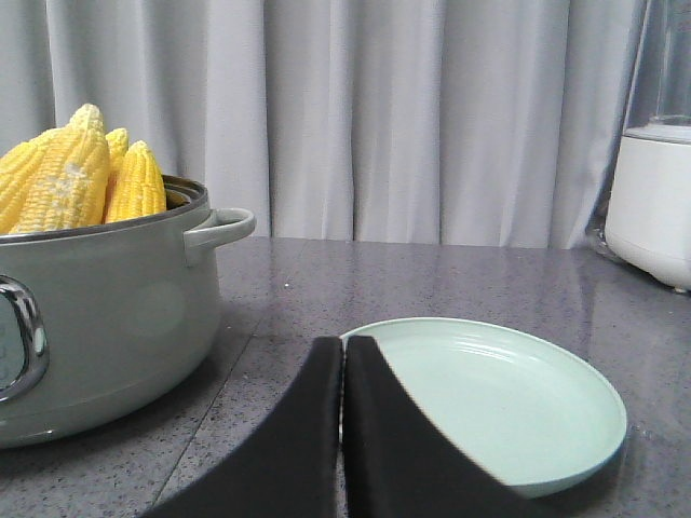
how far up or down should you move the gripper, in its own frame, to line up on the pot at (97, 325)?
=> Down by 8.0 centimeters
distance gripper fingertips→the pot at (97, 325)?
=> Approximately 22.9 centimeters
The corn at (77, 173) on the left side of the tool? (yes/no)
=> Yes
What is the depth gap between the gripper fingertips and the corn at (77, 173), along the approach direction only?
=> Approximately 27.3 centimeters
